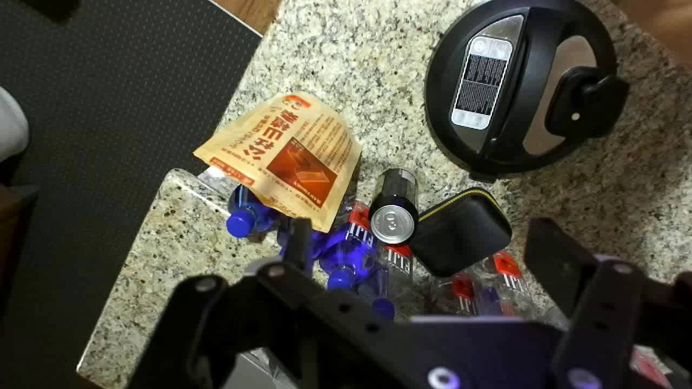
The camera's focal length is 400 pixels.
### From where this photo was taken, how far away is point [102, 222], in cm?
It's about 174.4 cm away.

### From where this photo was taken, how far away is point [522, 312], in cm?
It's about 57.3 cm away.

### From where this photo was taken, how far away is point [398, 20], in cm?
It's about 51.0 cm away.

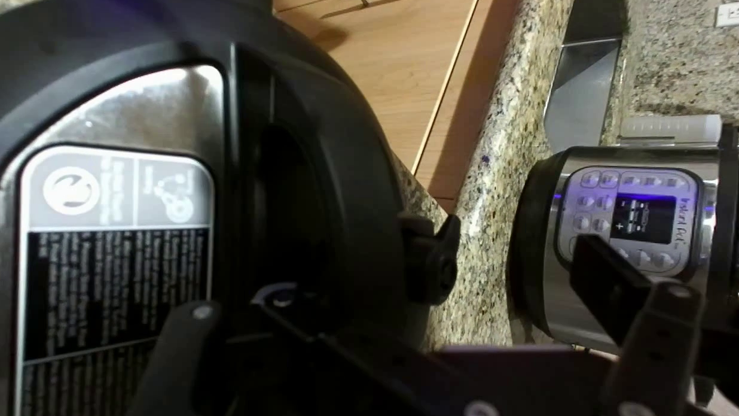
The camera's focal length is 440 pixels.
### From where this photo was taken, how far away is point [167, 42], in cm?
It's about 12.2 cm away.

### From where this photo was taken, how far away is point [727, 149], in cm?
It's about 42.8 cm away.

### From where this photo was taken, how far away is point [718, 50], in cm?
It's about 101.2 cm away.

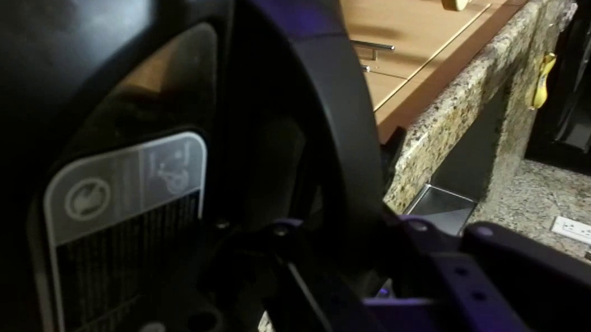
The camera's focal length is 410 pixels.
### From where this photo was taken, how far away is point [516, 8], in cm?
It's about 82.0 cm away.

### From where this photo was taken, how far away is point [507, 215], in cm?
It's about 117.7 cm away.

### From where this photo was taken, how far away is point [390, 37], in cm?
It's about 82.9 cm away.

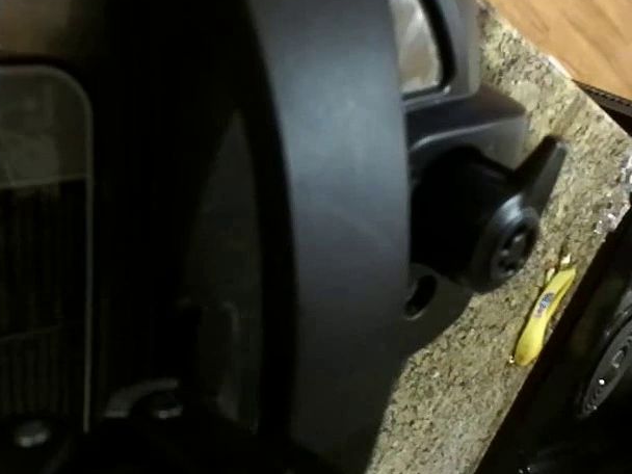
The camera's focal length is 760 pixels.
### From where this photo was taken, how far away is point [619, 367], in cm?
It's about 126.1 cm away.

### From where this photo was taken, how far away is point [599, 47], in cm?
It's about 260.6 cm away.

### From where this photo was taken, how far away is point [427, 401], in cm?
It's about 92.3 cm away.

